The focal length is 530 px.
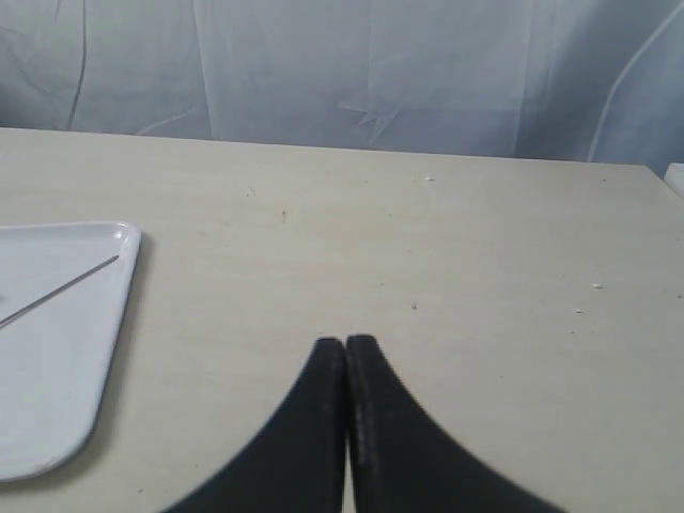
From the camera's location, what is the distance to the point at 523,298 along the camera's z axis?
1.411 feet

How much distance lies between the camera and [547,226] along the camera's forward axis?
0.53 m

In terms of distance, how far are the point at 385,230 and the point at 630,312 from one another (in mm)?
218

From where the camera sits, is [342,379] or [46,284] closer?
[342,379]

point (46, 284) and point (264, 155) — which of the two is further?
point (264, 155)

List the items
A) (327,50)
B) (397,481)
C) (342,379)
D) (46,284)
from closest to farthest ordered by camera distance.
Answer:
(397,481)
(342,379)
(46,284)
(327,50)

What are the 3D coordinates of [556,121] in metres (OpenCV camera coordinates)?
(0.299, -0.156, 0.735)

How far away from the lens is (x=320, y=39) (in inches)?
29.31

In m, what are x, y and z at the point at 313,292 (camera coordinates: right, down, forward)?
(-0.022, 0.047, 0.428)

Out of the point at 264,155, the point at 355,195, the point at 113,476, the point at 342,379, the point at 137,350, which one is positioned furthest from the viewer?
the point at 264,155

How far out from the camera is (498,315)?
1.349 ft

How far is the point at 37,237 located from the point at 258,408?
28.2 cm

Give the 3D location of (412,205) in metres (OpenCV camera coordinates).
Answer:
(0.076, -0.030, 0.557)

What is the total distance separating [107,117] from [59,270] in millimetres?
518

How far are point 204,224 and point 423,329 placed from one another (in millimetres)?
239

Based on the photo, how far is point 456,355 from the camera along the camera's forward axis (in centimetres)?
37.4

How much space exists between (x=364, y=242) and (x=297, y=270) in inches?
3.04

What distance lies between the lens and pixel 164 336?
14.96 inches

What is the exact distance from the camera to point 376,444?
0.07m

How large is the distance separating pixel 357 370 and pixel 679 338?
39.3 centimetres

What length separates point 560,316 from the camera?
0.41 meters

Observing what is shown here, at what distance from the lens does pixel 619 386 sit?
35.5 centimetres

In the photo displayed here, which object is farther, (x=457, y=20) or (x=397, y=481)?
(x=457, y=20)
